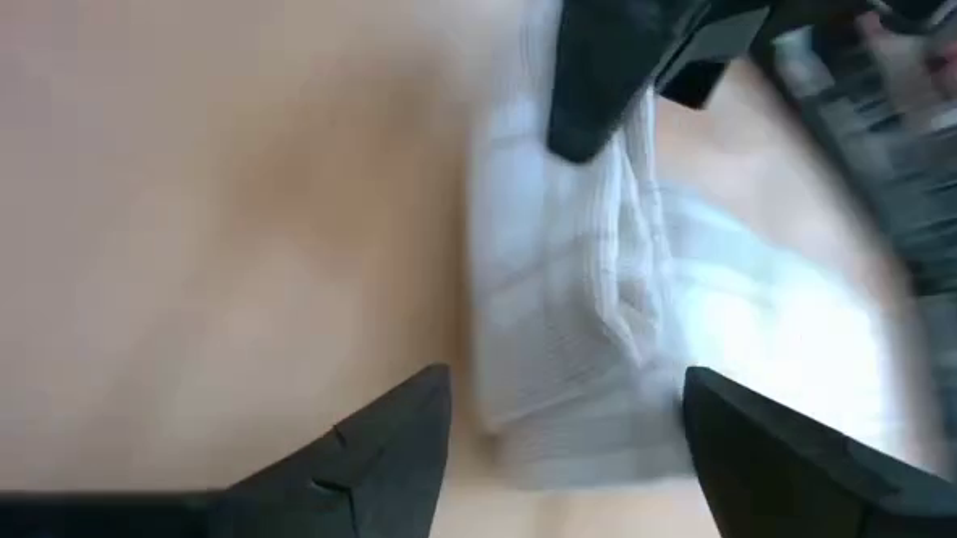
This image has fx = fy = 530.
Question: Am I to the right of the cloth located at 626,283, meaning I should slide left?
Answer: No.

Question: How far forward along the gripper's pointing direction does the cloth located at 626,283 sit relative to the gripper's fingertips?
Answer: 1.3 centimetres.

